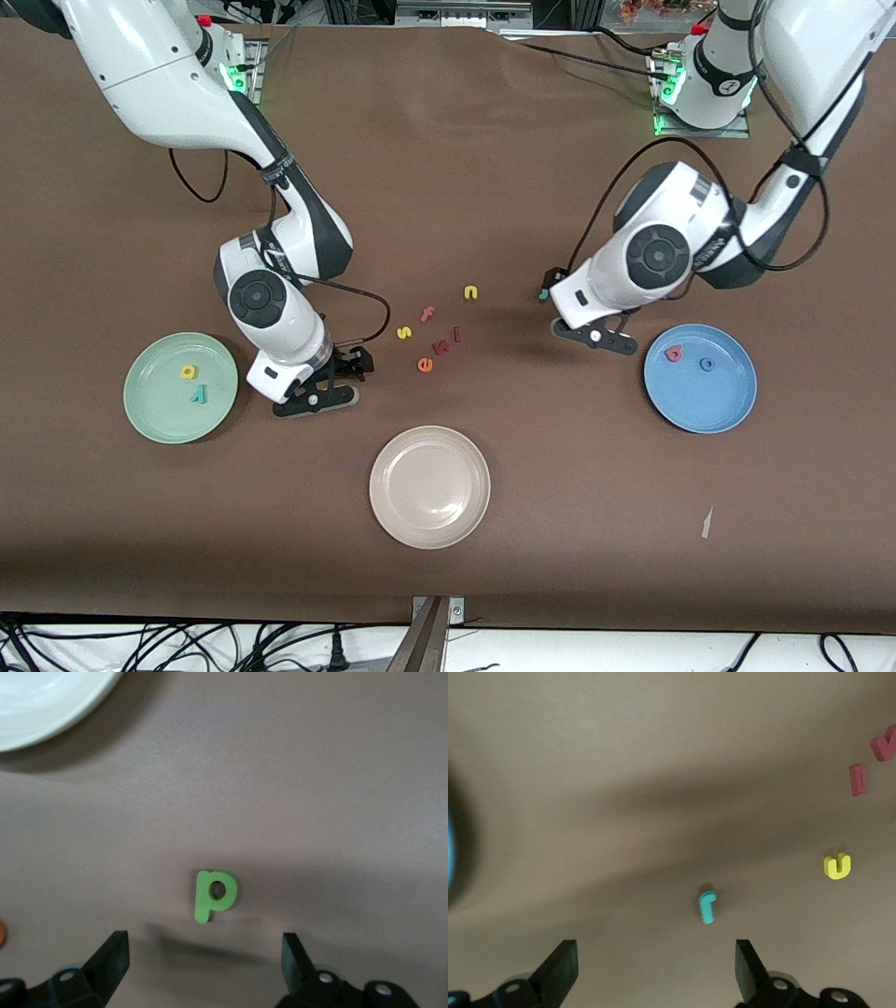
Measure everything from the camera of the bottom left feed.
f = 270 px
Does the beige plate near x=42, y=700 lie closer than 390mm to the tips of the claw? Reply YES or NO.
YES

